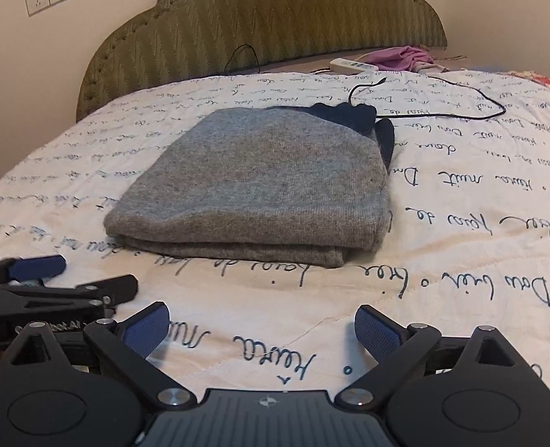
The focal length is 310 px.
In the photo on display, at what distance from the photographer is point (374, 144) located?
9.69 inches

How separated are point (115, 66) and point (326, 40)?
90.5 centimetres

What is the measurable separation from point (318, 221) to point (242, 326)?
0.078 meters

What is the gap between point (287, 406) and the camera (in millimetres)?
54

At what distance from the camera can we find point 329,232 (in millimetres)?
189

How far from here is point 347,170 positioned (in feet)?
0.770

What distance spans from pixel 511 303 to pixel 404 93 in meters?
0.460

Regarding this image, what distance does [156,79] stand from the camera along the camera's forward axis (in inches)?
38.42

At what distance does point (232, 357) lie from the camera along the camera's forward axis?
0.152 m

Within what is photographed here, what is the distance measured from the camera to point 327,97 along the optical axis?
0.505 meters

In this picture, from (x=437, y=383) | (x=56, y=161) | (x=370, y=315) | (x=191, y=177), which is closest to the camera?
(x=437, y=383)

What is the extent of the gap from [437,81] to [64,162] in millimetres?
758

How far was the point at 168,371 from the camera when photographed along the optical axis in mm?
146

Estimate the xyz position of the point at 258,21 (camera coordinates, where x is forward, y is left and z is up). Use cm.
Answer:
(104.6, 6.0, 80.4)

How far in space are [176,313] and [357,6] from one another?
158.7cm

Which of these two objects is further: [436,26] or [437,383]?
[436,26]

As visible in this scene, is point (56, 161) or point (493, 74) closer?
point (56, 161)

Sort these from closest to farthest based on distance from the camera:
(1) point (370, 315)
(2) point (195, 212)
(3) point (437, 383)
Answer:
(3) point (437, 383) → (1) point (370, 315) → (2) point (195, 212)

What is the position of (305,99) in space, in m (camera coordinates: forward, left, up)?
(0.511, -0.054, 0.216)

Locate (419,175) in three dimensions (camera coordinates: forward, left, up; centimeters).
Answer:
(26.7, -13.5, 4.5)

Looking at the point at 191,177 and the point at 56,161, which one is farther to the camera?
the point at 56,161

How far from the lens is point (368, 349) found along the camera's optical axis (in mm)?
120

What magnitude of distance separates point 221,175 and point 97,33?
3.322 feet
